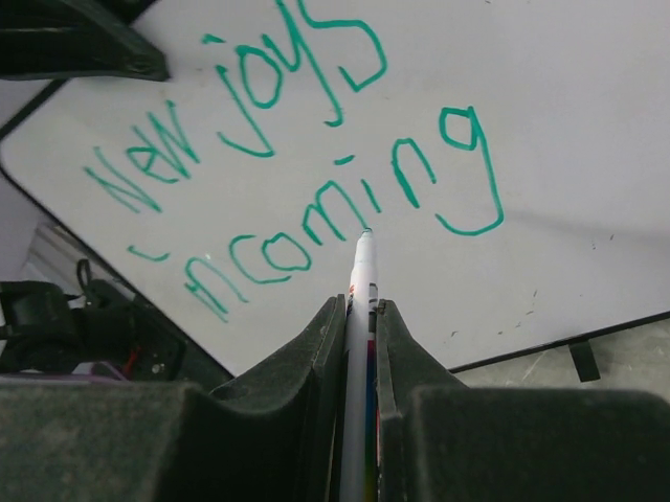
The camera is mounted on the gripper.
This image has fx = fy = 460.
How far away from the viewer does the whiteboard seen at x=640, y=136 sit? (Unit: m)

0.201 metres

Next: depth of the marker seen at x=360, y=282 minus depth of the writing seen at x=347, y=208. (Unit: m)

-0.114 metres

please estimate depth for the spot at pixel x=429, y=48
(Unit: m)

0.202 metres

